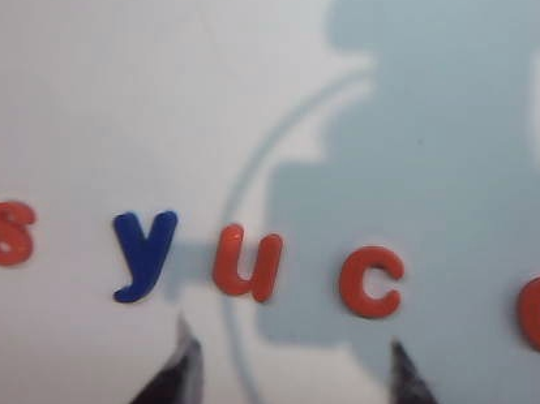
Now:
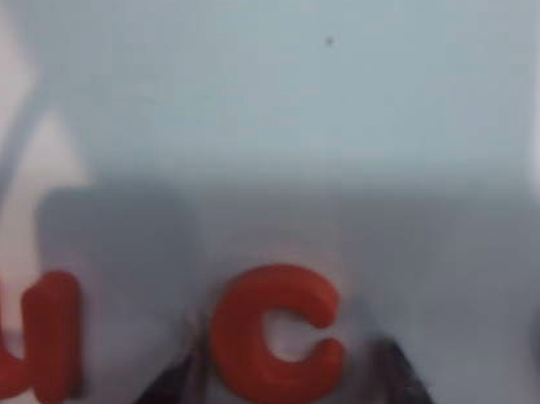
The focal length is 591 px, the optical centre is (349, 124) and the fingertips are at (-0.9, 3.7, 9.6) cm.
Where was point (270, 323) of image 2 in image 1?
[368, 274]
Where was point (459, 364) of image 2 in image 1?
[461, 312]
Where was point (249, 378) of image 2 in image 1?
[356, 300]
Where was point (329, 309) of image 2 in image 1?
[399, 272]
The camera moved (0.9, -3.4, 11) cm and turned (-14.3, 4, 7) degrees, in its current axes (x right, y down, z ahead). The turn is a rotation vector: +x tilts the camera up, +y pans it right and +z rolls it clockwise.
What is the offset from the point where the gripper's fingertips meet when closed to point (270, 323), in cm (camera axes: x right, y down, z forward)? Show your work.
Same point in image 1: (368, 274)
Lens distortion: small
Corrected for the turn = (368, 274) rotated by (14.3, -4, -7) degrees = (335, 123)
Parallax in y = 123 - 323 = -200 px
Pixels from centre = 123 - 124 = -1 px
Depth = (focal length × move down - pixels from centre × move ahead) / parallax = (591 × (-3.4) - (-1) × 11) / (-200) = (-2009.4 - (-11)) / (-200) = -1998.4 / (-200) = 10.0 cm
Right of the camera = (x - centre x) × depth / focal length = (270 - 349) × 10.0 / 591 = -1.3 cm
Down from the camera = (y - centre y) × depth / focal length = (323 - 124) × 10.0 / 591 = 3.4 cm
Offset = (right, down, depth) - fingertips = (-1.3, 3.4, 10.0) - (-0.9, 3.7, 9.6) = (-0.4, -0.3, 0.4) cm
Between the fingers? maybe
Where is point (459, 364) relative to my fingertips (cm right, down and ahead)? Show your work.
Same point in image 1: (461, 312)
Lens distortion: small
Corrected for the turn = (461, 312) rotated by (14.3, -4, -7) degrees = (427, 146)
Parallax in y = 146 - 364 = -218 px
Pixels from centre = 146 - 124 = 22 px
Depth = (focal length × move down - pixels from centre × move ahead) / parallax = (591 × (-3.4) - 22 × 11) / (-218) = (-2009.4 - 242) / (-218) = -2251.4 / (-218) = 10.3 cm
Right of the camera = (x - centre x) × depth / focal length = (459 - 349) × 10.3 / 591 = 1.9 cm
Down from the camera = (y - centre y) × depth / focal length = (364 - 124) × 10.3 / 591 = 4.2 cm
Offset = (right, down, depth) - fingertips = (1.9, 4.2, 10.3) - (-0.9, 3.7, 9.6) = (2.8, 0.5, 0.7) cm
Between the fingers? maybe
